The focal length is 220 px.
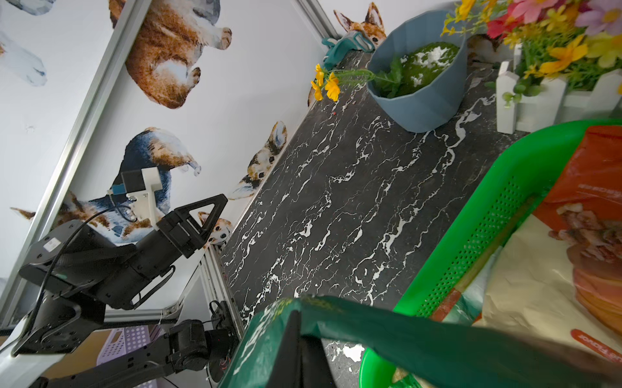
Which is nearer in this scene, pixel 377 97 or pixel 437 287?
pixel 437 287

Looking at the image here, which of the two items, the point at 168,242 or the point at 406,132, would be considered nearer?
the point at 168,242

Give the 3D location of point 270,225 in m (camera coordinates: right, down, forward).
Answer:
(-0.087, 0.074, 0.603)

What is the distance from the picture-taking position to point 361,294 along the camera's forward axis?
38.8 centimetres

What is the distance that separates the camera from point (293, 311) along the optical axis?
0.299 ft

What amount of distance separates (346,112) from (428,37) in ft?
0.71

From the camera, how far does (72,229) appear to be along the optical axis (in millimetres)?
262

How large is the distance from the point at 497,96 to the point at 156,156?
2.240 ft

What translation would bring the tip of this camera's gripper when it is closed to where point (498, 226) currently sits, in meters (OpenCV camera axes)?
(0.233, -0.017, 0.163)

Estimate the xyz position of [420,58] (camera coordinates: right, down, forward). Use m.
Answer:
(0.204, -0.222, 0.374)

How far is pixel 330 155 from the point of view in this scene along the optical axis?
21.13 inches

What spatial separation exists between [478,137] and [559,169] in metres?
0.13

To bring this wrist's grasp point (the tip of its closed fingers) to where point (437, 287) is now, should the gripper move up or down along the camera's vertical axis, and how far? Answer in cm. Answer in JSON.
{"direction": "down", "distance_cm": 5.0}

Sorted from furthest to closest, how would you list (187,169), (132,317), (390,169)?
1. (132,317)
2. (187,169)
3. (390,169)

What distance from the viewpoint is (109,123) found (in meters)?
0.48

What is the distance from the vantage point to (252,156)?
70.5 cm

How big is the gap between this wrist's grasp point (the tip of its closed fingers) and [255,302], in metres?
0.51

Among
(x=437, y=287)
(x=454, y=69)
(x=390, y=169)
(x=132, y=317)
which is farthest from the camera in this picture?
(x=132, y=317)

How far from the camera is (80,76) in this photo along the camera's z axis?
41.6 centimetres

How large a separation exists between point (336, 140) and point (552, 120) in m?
0.35

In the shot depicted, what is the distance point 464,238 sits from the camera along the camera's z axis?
0.815 ft

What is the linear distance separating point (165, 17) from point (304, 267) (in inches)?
22.36

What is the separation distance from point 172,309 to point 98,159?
56.0 centimetres

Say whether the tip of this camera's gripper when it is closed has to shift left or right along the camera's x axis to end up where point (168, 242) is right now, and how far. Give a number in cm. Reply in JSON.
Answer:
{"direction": "left", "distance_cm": 20.0}

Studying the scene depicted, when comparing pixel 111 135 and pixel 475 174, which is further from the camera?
pixel 111 135

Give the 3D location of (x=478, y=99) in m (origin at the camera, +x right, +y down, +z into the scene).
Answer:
(0.297, -0.152, 0.364)

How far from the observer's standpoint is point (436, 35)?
347 mm
